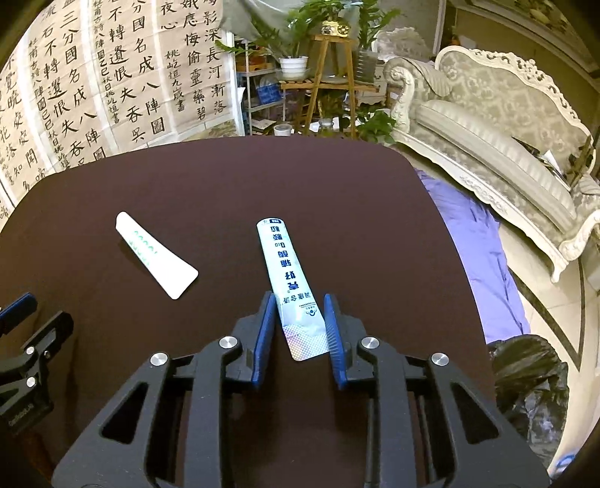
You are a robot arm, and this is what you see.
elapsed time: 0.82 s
**Question:** depth from camera for the dark brown table at (x=338, y=195)
Answer in a sentence.
**Answer:** The dark brown table at (x=338, y=195) sits about 18.9 centimeters away.

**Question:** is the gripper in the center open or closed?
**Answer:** It's open, with a gap between the two blue-padded fingers.

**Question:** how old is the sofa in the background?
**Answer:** Can't tell the sofa's age from a photo.

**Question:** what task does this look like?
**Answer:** picking up a packet from the table

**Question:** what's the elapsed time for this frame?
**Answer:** The elapsed time is 0.82 s.

**Question:** Am I right that the long blue-and-white sachet at (x=285, y=263) is closer to the camera than the plant stand at (x=326, y=83), or not? (yes/no)
**Answer:** yes

